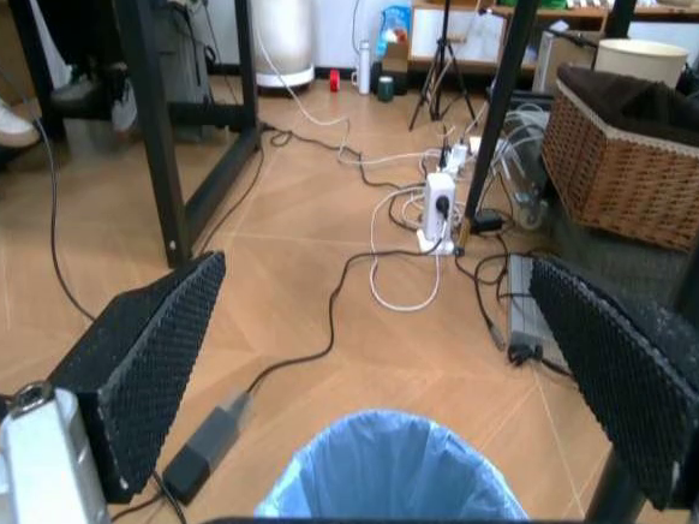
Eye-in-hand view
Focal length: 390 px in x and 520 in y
Taking depth into account, what's the distance between the bin near [392, 482] and pixel [40, 316]? Give it in cm. 90.8
Checking: how far is the bin near [392, 482] from my camera right now? Give it in cm. 45.1
depth of pixel [610, 483]
Give it in cm. 38.7
Find which of pixel [225, 196] and pixel [363, 129] lies farther from the camera. pixel [363, 129]
Quick one: depth of pixel [353, 380]? Give it in cm. 79.2
